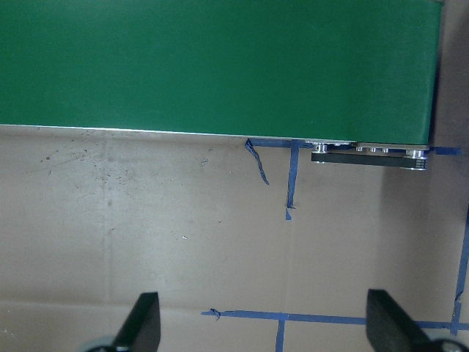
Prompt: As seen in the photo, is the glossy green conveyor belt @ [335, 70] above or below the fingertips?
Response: The glossy green conveyor belt @ [335, 70] appears above the fingertips in the photo.

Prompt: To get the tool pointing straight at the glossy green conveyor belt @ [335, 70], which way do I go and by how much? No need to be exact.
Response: Move the gripper 95 mm to the right and 148 mm up.

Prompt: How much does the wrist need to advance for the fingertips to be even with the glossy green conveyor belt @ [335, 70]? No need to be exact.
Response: Approx. 224 mm.

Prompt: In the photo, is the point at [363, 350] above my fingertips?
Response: No.

